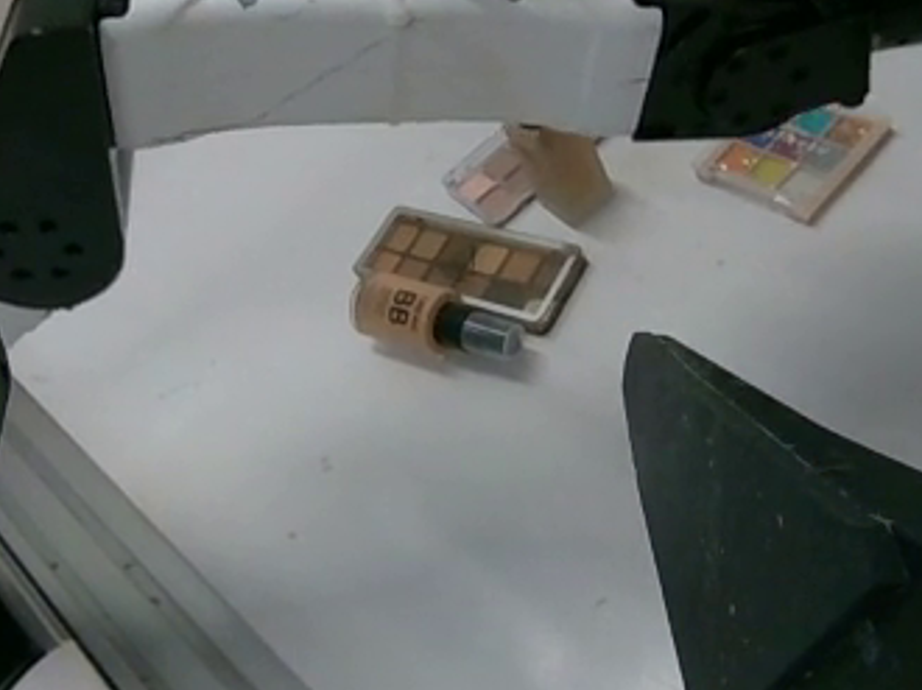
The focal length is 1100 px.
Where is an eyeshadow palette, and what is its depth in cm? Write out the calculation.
Location: (803, 163)
Edge pixels: (739, 193), (887, 136)
Size in the image = √((887 - 739)² + (193 - 136)²) = 159 px
Actual size ≈ 7.6 cm
Distance = focal length × actual size / size in the image = 1100 × 7.6 / 159 = 52.6 cm
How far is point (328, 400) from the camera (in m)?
0.596
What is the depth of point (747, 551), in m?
0.103
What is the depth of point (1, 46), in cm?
33.1
